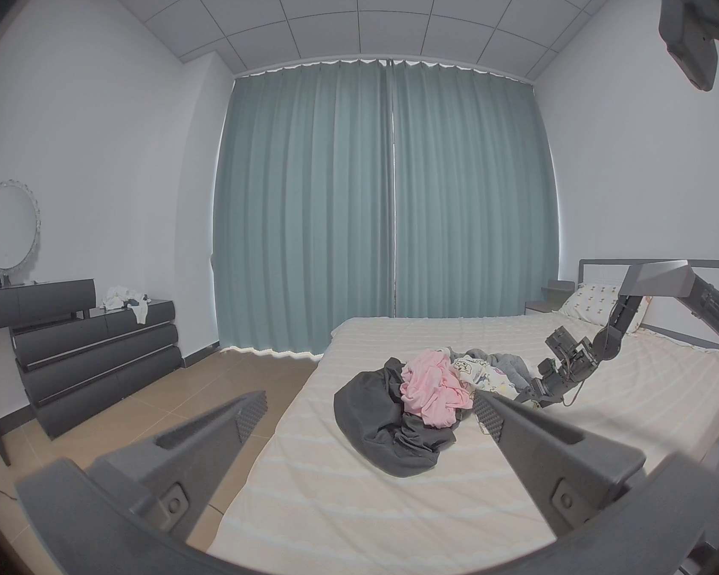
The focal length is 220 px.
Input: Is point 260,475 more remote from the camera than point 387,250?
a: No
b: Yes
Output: a
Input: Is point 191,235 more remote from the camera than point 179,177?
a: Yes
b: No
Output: a
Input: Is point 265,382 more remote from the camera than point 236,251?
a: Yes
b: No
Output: b
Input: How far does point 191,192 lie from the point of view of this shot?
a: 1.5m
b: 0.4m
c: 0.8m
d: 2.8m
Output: a
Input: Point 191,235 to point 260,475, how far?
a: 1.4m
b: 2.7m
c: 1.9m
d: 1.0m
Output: c
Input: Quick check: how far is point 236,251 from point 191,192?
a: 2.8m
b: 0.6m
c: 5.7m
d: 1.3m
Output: b
